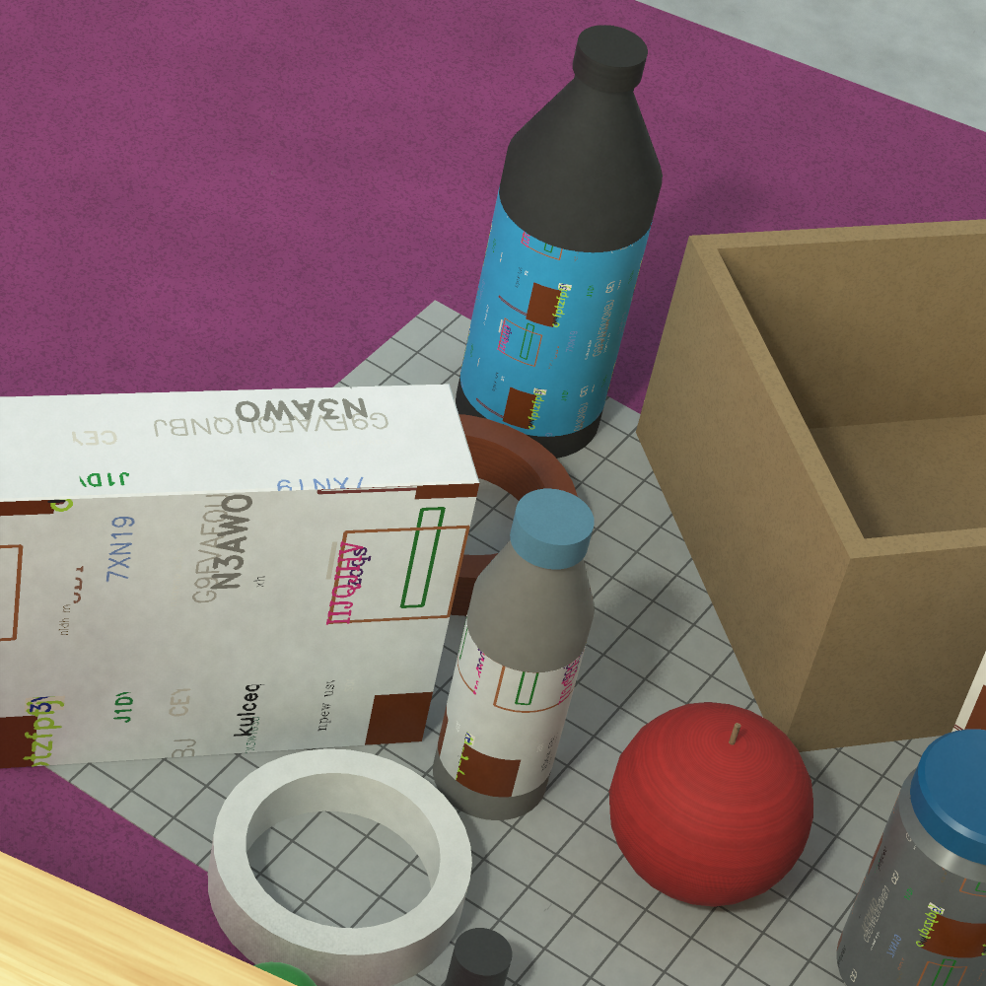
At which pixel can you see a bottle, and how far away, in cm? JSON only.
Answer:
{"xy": [518, 662], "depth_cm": 107.6}

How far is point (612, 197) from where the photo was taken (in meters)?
1.20

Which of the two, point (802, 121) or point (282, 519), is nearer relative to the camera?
point (282, 519)

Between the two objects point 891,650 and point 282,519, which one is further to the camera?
point 891,650

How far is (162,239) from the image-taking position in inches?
53.97

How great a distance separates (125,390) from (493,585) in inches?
11.34

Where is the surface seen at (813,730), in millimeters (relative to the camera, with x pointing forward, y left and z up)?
(1187, -136, -100)

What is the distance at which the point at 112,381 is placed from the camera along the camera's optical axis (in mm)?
1292

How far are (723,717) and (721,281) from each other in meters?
0.22

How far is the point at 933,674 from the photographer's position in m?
1.18

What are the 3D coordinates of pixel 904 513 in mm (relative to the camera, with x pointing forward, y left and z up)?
(1311, -192, -9)

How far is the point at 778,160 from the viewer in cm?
150.1

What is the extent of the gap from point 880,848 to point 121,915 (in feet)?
1.95

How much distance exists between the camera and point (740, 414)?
1204 millimetres

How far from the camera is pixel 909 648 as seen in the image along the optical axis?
45.85 inches

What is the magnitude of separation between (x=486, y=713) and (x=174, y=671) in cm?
12.3

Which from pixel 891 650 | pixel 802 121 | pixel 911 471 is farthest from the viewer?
pixel 802 121

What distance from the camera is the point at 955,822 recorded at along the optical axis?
1020mm
